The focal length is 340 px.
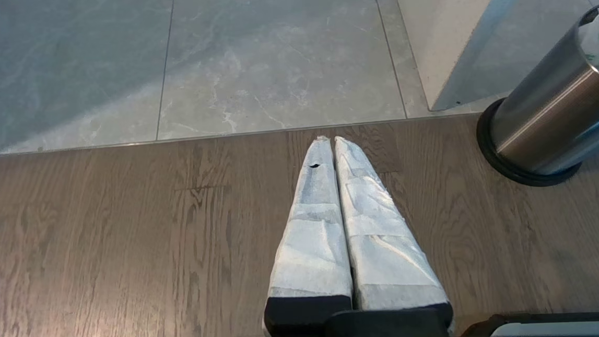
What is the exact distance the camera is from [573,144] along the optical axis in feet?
1.992

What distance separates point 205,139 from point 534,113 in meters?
0.686

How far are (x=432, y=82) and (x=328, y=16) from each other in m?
0.376

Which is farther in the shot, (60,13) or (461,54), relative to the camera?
(60,13)

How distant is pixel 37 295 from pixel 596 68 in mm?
1053

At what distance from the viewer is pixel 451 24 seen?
0.673 metres

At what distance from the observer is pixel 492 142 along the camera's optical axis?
0.760 m

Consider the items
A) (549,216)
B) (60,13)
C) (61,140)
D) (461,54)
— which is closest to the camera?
(461,54)

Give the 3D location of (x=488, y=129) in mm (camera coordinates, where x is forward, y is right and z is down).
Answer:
(773, 430, -88)

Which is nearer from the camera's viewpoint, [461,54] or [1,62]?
[461,54]

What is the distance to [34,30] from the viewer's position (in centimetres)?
98.2

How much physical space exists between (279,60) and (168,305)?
0.640 meters

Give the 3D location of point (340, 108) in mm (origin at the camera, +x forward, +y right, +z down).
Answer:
(840, 99, -147)

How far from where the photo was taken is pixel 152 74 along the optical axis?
900 millimetres

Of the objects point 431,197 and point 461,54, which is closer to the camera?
point 461,54

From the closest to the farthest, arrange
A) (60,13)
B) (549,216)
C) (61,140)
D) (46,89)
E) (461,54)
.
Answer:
1. (461,54)
2. (549,216)
3. (61,140)
4. (46,89)
5. (60,13)

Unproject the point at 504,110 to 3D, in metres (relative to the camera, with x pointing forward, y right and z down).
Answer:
(0.711, 0.431, -0.122)

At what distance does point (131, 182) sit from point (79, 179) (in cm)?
12.4

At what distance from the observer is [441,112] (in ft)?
2.715

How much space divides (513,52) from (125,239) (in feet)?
3.490

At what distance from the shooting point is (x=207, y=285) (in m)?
0.676

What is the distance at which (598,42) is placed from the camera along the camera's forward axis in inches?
19.07

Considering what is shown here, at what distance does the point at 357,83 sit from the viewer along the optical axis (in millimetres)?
871
